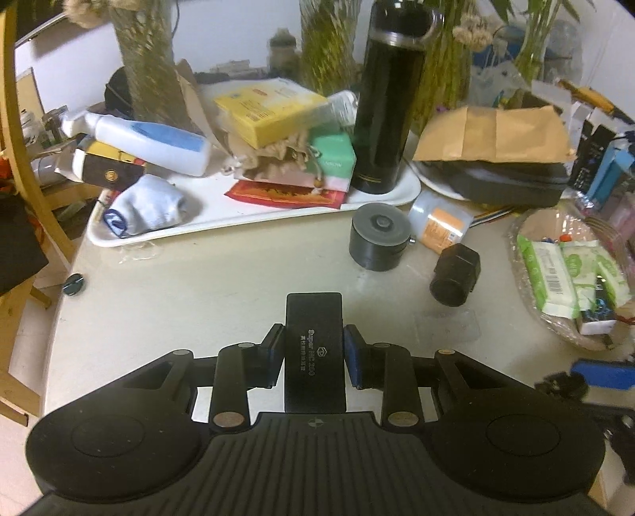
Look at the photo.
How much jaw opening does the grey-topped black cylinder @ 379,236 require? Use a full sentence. From the image, the width of the grey-topped black cylinder @ 379,236 is estimated at 5.6 cm.
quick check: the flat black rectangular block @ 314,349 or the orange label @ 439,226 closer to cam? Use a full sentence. From the camera's viewpoint, the closer of the flat black rectangular block @ 314,349 and the orange label @ 439,226 is the flat black rectangular block.
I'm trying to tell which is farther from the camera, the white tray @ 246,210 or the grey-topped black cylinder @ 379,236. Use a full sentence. In terms of distance to the camera, between the white tray @ 246,210 and the grey-topped black cylinder @ 379,236 the larger belongs to the white tray.
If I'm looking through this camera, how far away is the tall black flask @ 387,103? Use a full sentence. The tall black flask @ 387,103 is at a depth of 27.2 cm.
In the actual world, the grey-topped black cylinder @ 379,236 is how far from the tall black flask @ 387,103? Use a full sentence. The grey-topped black cylinder @ 379,236 and the tall black flask @ 387,103 sit about 14.6 cm from each other.
